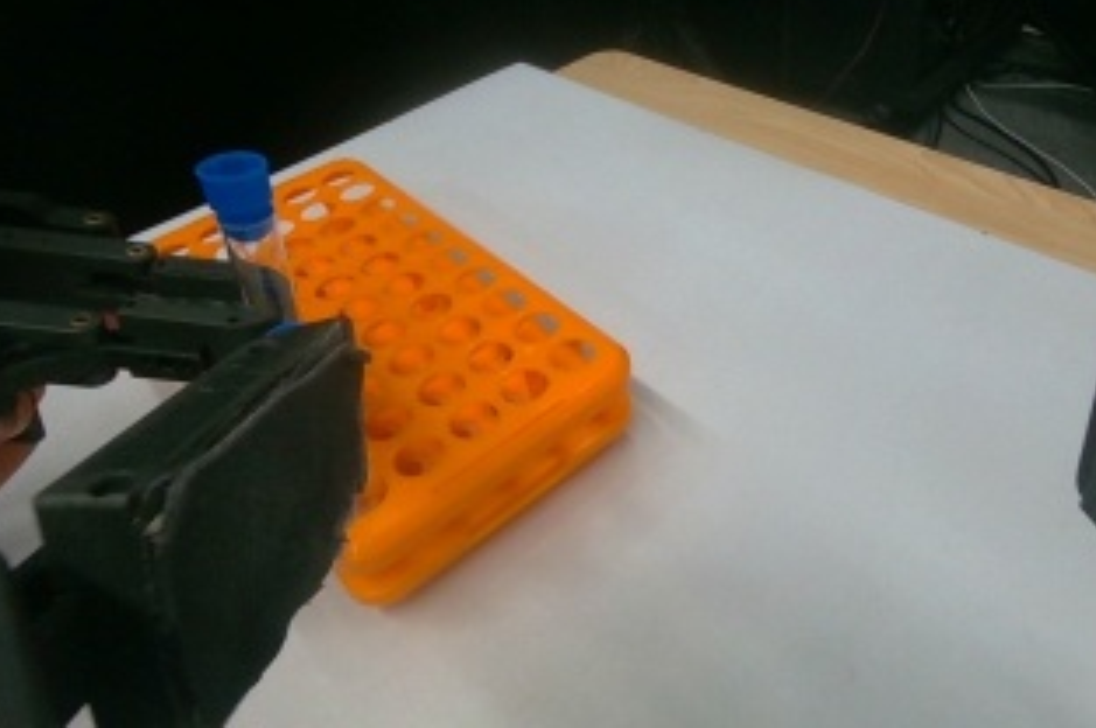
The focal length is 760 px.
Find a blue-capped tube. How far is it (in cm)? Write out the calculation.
Position in the image: (232, 176)
Opposite edges: (229, 151), (260, 305)
Size in pixels = sqrt((260 - 229)^2 + (305 - 151)^2) = 157 px
Real size: about 4.2 cm
Distance from the camera = focal length * real size / size in pixels = 760 * 4.2 / 157 = 20.3 cm
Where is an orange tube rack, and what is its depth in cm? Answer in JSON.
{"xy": [498, 376], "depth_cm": 28.5}
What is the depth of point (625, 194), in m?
0.464
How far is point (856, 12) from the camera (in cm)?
146.3
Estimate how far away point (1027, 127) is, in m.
1.704
